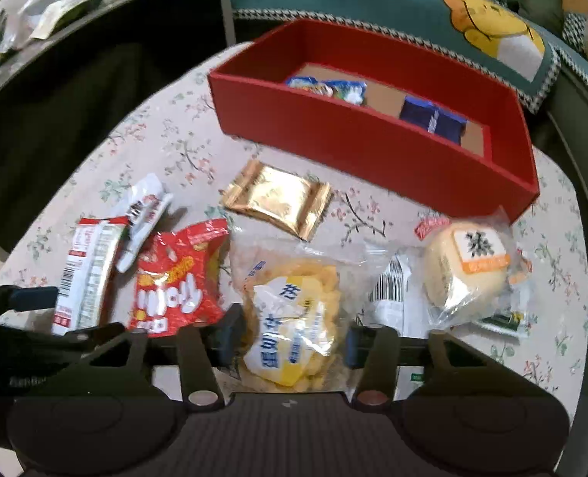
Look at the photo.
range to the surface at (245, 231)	21.4 centimetres
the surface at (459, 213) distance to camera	20.8 centimetres
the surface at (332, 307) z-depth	11.6 centimetres
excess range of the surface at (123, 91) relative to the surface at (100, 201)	19.2 centimetres
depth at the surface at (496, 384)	5.1 centimetres
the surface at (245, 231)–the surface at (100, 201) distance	15.9 centimetres
